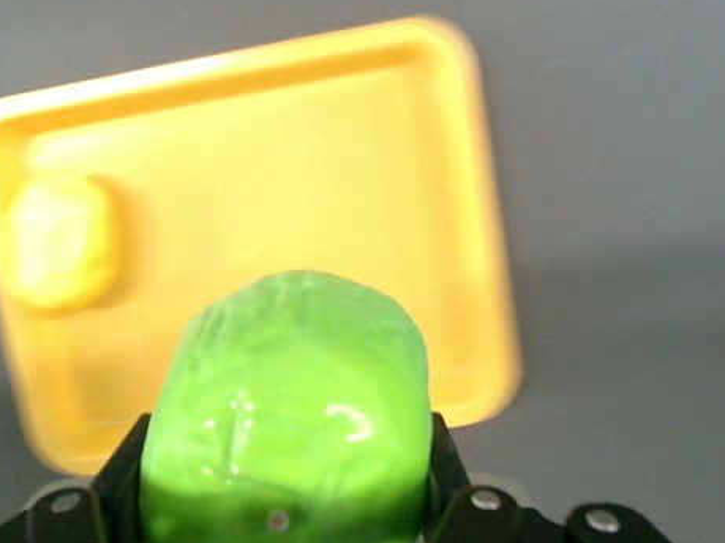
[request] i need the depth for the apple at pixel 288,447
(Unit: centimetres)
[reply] The apple at pixel 288,447 is at a depth of 11.2 centimetres.
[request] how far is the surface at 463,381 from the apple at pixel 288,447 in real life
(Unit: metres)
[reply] In the real scene, the apple at pixel 288,447 and the surface at 463,381 are separated by 0.321 metres, point to point.
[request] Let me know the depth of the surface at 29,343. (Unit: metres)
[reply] Relative to the camera, the surface at 29,343 sits at a depth of 0.385 metres.
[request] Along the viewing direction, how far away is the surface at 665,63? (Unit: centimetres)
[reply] From where the picture was taken, the surface at 665,63 is about 39.3 centimetres away.
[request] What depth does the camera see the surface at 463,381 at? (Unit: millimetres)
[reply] The distance between the lens and the surface at 463,381 is 420 millimetres.
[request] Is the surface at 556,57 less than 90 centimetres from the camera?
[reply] yes
